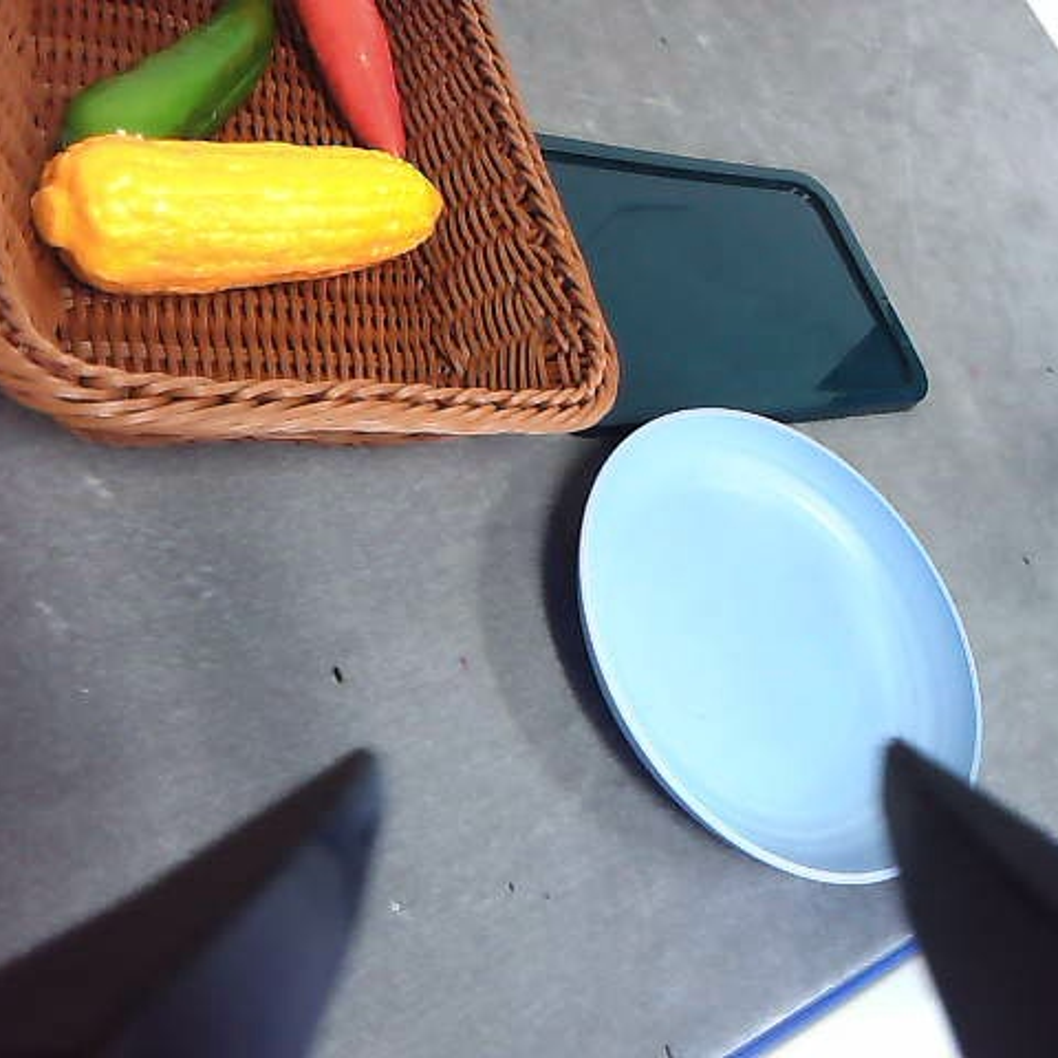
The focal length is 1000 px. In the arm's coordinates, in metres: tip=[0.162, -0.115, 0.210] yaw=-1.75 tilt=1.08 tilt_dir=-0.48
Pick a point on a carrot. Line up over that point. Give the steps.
Carrot: at (353, 65)
Going straight down, the gripper lands at: (273, 1042)
Error right in the image ≈ -0.053 m, after correcting for the viewing angle (in raw pixels, the point is right of the landing spot)
Error up in the image ≈ 0.331 m
Image right, in the arm's axes = (cos(yaw), sin(yaw)) = (cos(-1.75), sin(-1.75)) = (-0.178, -0.984)
Image up, in the arm's axes = (-sin(yaw), cos(yaw)) = (0.984, -0.178)
Move = error right × image right + error up × image up = -0.053 × (-0.178, -0.984) + 0.331 × (0.984, -0.178) = (0.335, -0.007) m
New position = tip + move = (0.162, -0.115) + (0.335, -0.007) = (0.497, -0.122) m
Distance to move = √(0.335² + (-0.007)²) = 0.335 m
Lined up already (within 0.02 m)? 0.335 ≥ 0.02, so no
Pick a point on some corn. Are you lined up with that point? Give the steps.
Corn: at (236, 212)
Going straight down, the gripper lands at: (273, 1042)
Error right in the image ≈ -0.072 m
Error up in the image ≈ 0.213 m
Image right, in the arm's axes = (cos(yaw), sin(yaw)) = (cos(-1.75), sin(-1.75)) = (-0.178, -0.984)
Image up, in the arm's axes = (-sin(yaw), cos(yaw)) = (0.984, -0.178)
Move = error right × image right + error up × image up = -0.072 × (-0.178, -0.984) + 0.213 × (0.984, -0.178) = (0.222, 0.033) m
New position = tip + move = (0.162, -0.115) + (0.222, 0.033) = (0.384, -0.082) m
Distance to move = √(0.222² + 0.033²) = 0.224 m
Lined up (within 0.02 m)? 0.224 ≥ 0.02, so no
